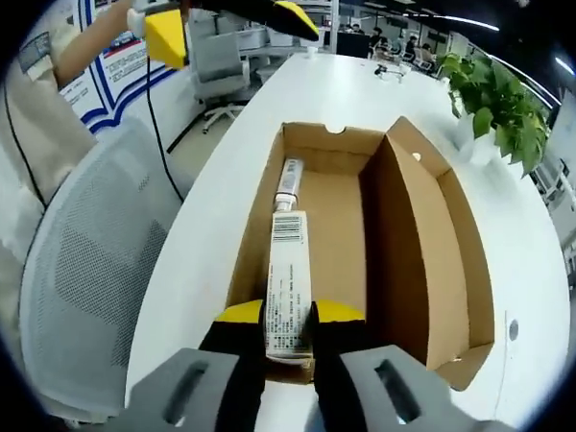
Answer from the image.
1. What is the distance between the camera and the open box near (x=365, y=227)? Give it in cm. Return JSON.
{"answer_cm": 26.4}
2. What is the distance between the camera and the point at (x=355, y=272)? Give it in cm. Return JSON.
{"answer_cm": 22.8}
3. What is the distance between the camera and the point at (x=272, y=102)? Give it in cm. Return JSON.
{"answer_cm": 51.4}
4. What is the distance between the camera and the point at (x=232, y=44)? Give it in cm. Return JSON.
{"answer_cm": 136.8}
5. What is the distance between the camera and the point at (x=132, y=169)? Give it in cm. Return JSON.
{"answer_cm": 23.0}
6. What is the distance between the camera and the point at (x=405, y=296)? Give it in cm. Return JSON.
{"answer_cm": 15.3}
